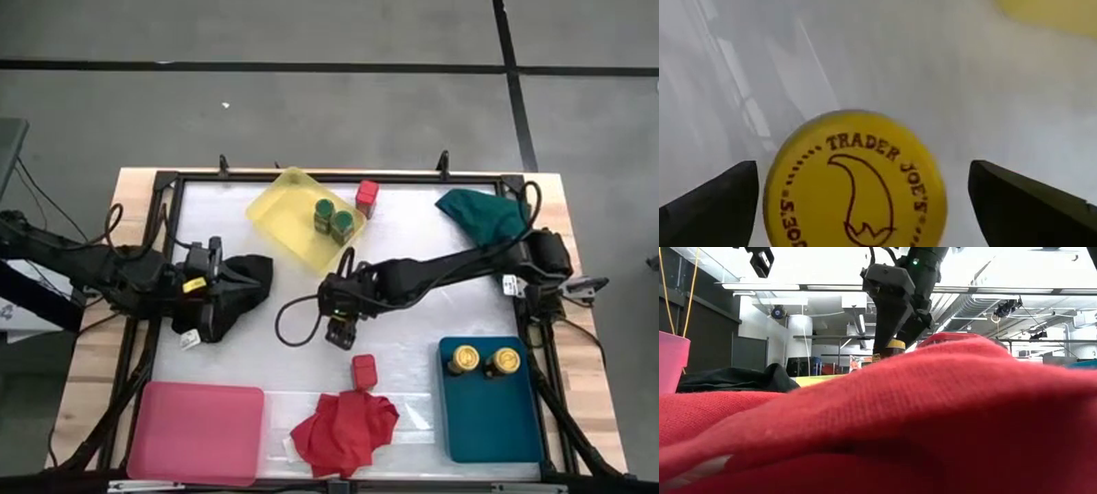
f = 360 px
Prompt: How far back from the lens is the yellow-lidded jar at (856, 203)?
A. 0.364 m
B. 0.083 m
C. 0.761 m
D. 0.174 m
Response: B

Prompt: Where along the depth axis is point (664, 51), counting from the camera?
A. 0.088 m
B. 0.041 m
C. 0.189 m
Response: C

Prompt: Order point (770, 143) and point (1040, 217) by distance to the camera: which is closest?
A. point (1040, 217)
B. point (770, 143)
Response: A

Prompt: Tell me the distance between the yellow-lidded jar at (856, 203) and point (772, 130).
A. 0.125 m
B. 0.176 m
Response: A

